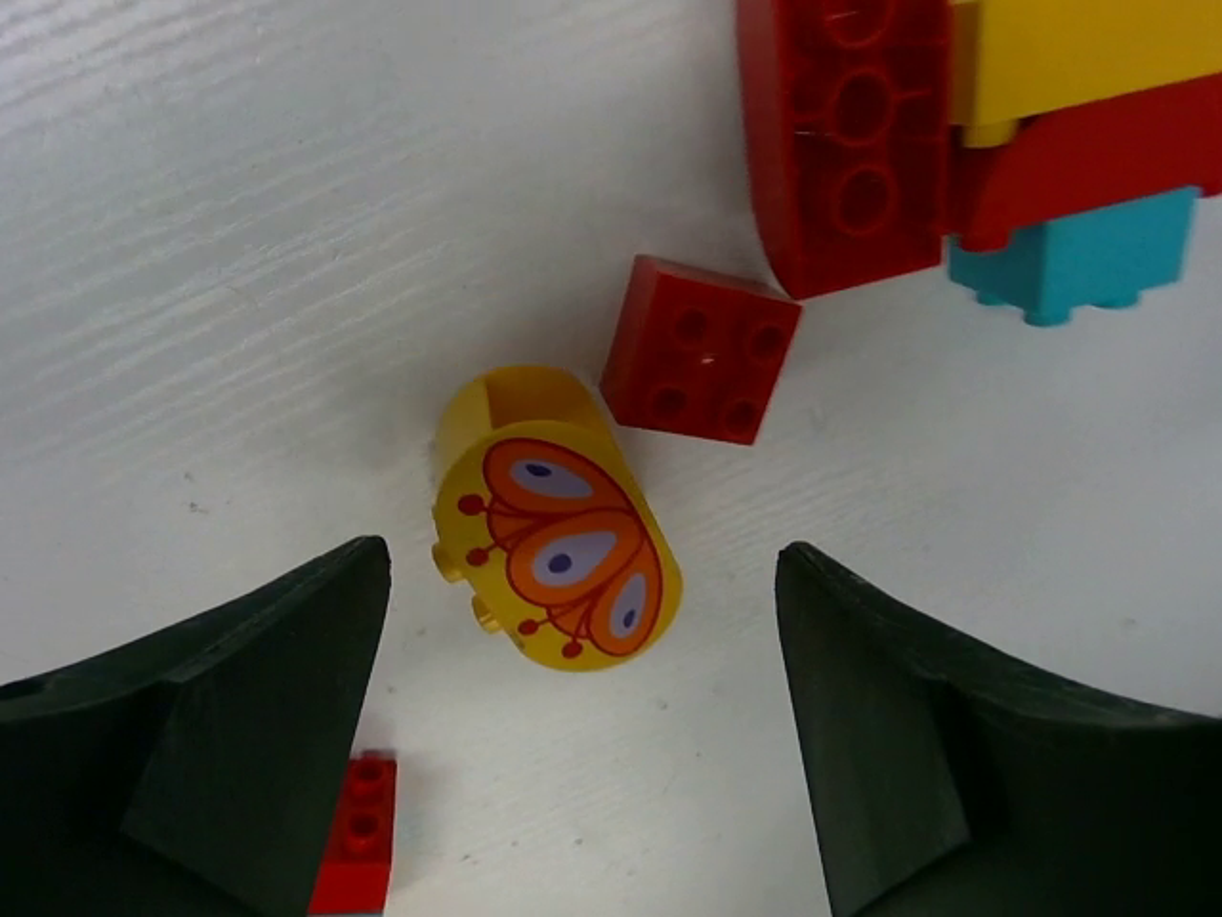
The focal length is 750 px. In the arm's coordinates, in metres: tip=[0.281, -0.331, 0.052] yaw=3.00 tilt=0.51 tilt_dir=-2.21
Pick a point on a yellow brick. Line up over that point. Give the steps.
Yellow brick: pixel (1028, 56)
Where the gripper would land: (575, 555)
Gap right in the image ≈ 0.078 m
Gap up in the image ≈ 0.089 m
Image right, in the arm's axes = (cos(yaw), sin(yaw)) = (cos(3.00), sin(3.00)) = (-0.990, 0.141)
Image up, in the arm's axes = (-sin(yaw), cos(yaw)) = (-0.141, -0.990)
Move = gap right × image right + gap up × image up = 0.078 × (-0.990, 0.141) + 0.089 × (-0.141, -0.990) = (-0.090, -0.077) m
Target = tip + move = (0.281, -0.331) + (-0.090, -0.077) = (0.191, -0.408) m
Length of the move = √((-0.090)² + (-0.077)²) = 0.118 m
Lined up before the move (within 0.02 m)? 0.118 ≥ 0.02, so no
